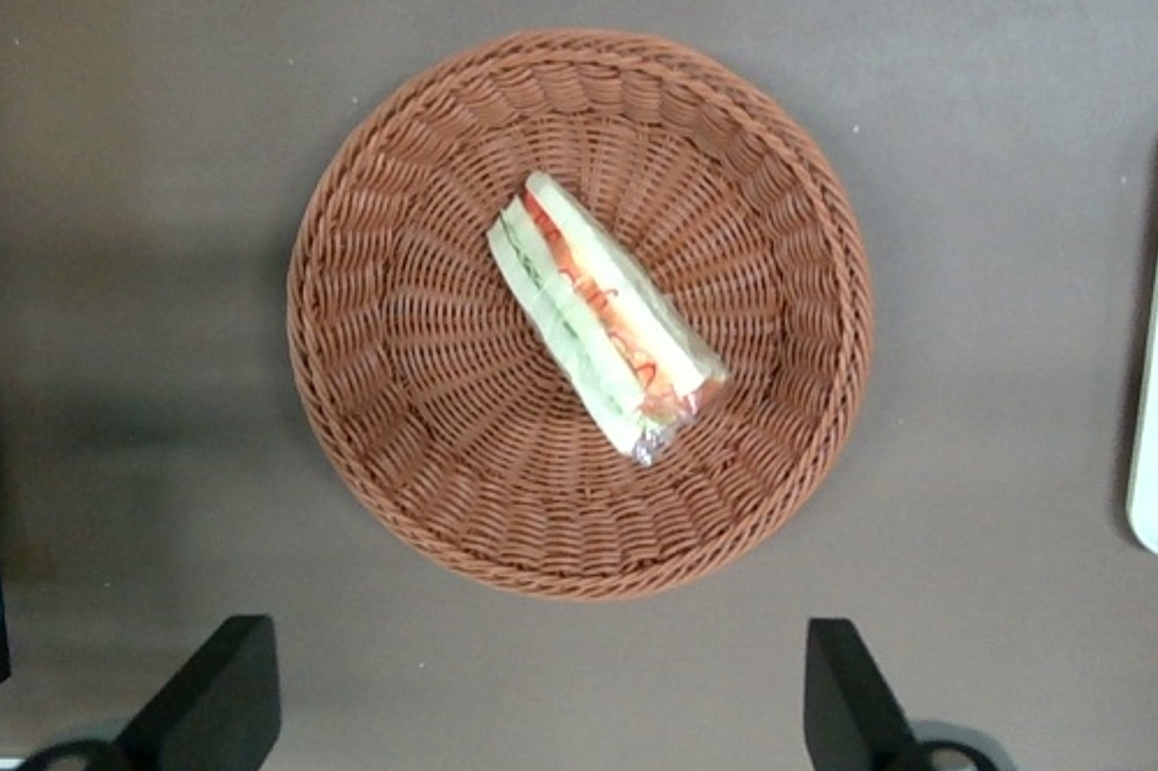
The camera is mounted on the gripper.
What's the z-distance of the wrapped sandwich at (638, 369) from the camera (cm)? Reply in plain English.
39.0 centimeters or so.
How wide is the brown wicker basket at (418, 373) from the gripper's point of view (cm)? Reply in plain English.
Close to 29.0 centimeters.
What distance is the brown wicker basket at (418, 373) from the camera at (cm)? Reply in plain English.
50.1 centimeters.
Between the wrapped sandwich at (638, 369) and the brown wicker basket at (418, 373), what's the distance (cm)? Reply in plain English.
Best guess: 16.4 centimeters.
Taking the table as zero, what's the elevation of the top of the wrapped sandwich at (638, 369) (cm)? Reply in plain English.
Its top is 13.5 centimeters up.
